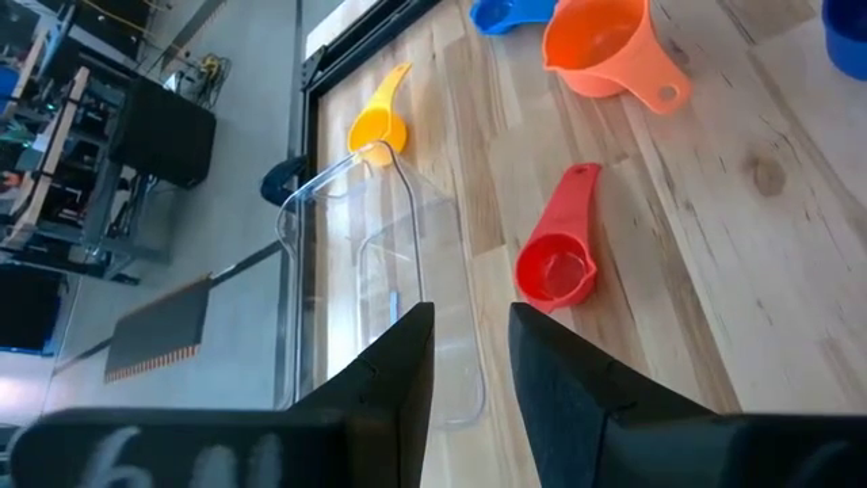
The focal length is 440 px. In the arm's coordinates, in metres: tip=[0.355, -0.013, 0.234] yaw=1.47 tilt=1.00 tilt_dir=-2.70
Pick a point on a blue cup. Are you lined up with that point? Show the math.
Blue cup: pixel (844, 25)
Spot straight below the gripper: (695, 406)
Offset right in the image ≈ 0.137 m
Offset up in the image ≈ 0.201 m
Image right, in the arm's axes = (cos(yaw), sin(yaw)) = (cos(1.47), sin(1.47)) = (0.101, 0.995)
Image up, in the arm's axes = (-sin(yaw), cos(yaw)) = (-0.995, 0.101)
Move = offset right * image right + offset up * image up = 0.137 * (0.101, 0.995) + 0.201 * (-0.995, 0.101) = (-0.186, 0.157) m
New position = tip + move = (0.355, -0.013) + (-0.186, 0.157) = (0.169, 0.144) m
Distance to move = sqrt((-0.186)^2 + 0.157^2) = 0.243 m
Lined up (within 0.02 m)? 0.243 >= 0.02, so no
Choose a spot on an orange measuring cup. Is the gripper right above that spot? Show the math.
Orange measuring cup: pixel (583, 54)
Spot straight below the gripper: (695, 406)
Offset right in the image ≈ -0.015 m
Offset up in the image ≈ 0.308 m
Image right, in the arm's axes = (cos(yaw), sin(yaw)) = (cos(1.47), sin(1.47)) = (0.101, 0.995)
Image up, in the arm's axes = (-sin(yaw), cos(yaw)) = (-0.995, 0.101)
Move = offset right * image right + offset up * image up = -0.015 * (0.101, 0.995) + 0.308 * (-0.995, 0.101) = (-0.308, 0.016) m
New position = tip + move = (0.355, -0.013) + (-0.308, 0.016) = (0.047, 0.003) m
Distance to move = sqrt((-0.308)^2 + 0.016^2) = 0.308 m
Lined up (within 0.02 m)? 0.308 >= 0.02, so no
